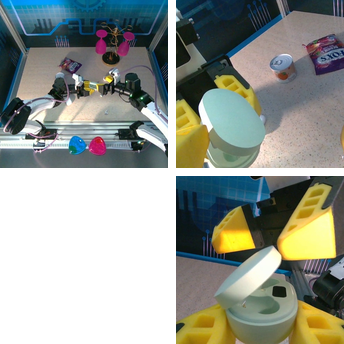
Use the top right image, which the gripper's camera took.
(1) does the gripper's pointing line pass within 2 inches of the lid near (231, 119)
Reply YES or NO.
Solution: YES
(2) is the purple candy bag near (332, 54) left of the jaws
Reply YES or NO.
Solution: NO
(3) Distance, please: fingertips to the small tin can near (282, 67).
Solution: 14.7 inches
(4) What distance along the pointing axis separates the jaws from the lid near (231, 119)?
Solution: 0.5 inches
